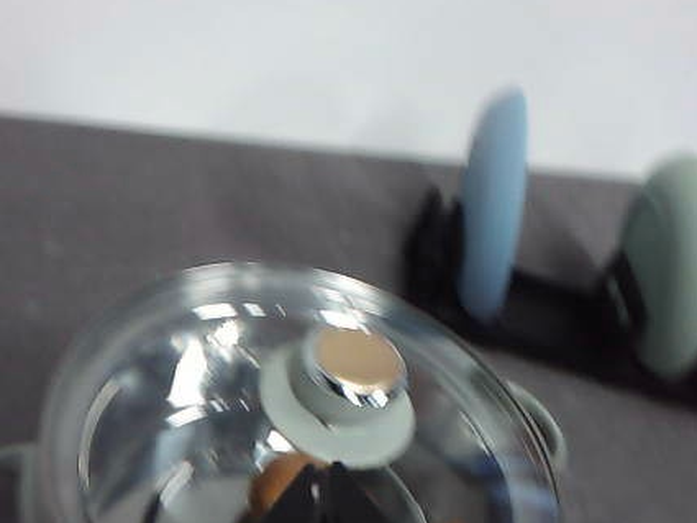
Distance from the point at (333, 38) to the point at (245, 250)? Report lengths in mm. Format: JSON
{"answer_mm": 262}
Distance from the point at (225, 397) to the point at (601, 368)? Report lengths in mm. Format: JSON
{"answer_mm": 394}
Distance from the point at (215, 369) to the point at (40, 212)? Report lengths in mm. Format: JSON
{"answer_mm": 304}
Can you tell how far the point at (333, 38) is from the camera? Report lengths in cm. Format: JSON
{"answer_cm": 79.1}
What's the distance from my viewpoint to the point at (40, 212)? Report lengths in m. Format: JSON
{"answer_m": 0.628}
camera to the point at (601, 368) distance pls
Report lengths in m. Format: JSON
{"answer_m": 0.677}
